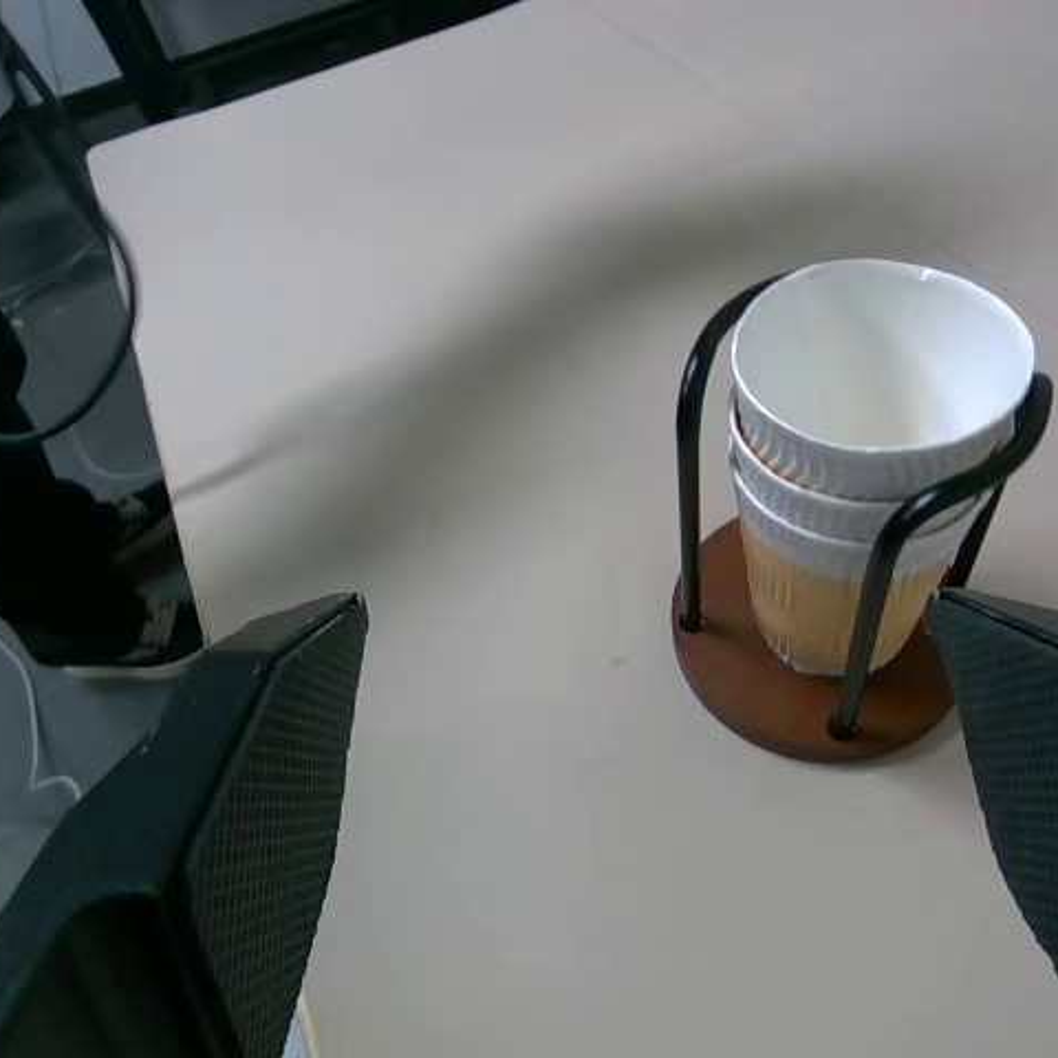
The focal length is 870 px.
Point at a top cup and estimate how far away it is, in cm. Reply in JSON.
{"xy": [882, 373], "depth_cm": 22.7}
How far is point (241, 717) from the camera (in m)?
0.07
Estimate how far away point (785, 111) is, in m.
0.52
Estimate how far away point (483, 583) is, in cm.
35.2
